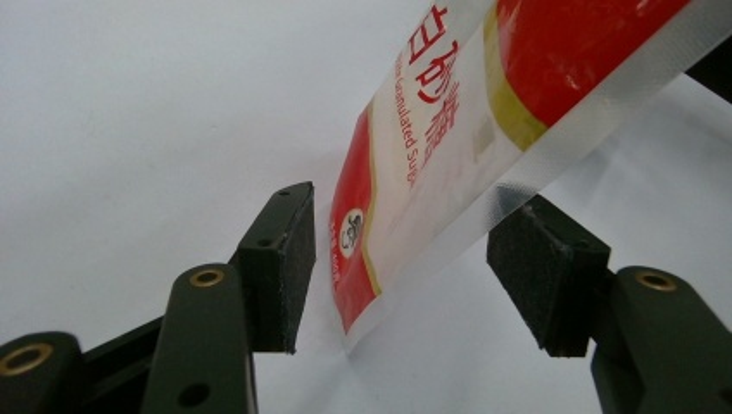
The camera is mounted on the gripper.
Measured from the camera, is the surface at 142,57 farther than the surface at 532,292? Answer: yes
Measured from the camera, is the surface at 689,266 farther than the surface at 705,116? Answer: no
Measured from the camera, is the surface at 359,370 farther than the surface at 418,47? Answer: yes
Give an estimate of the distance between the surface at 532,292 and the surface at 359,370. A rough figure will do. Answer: 4 inches
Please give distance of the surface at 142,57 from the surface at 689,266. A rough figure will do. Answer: 16 inches
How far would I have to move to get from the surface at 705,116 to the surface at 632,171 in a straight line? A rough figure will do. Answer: 7 inches
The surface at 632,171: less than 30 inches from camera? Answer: yes
